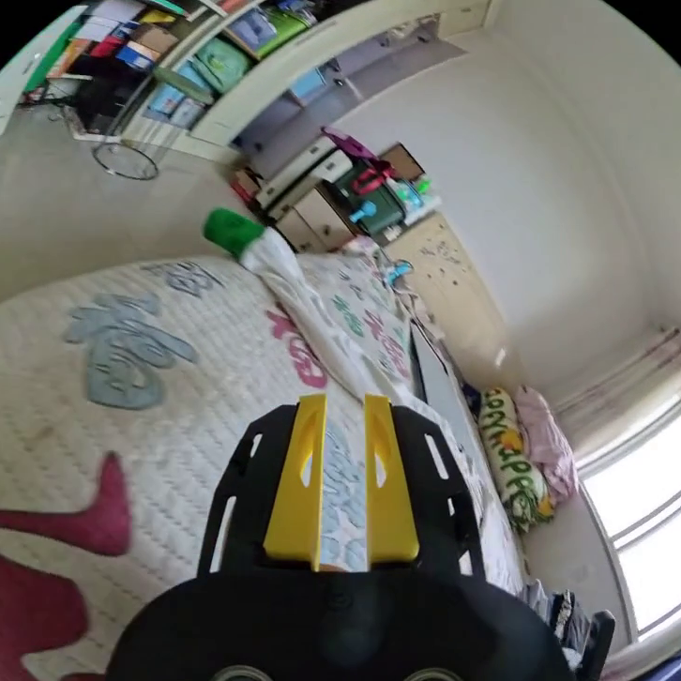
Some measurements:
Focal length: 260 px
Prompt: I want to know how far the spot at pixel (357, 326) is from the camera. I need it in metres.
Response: Approximately 0.84 m.

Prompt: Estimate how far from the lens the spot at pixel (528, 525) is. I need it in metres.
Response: Approximately 1.55 m.

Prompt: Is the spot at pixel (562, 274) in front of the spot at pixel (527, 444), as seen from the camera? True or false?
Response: False.

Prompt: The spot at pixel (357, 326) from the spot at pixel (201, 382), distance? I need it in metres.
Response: Approximately 0.63 m.

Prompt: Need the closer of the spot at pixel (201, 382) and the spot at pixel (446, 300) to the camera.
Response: The spot at pixel (201, 382).

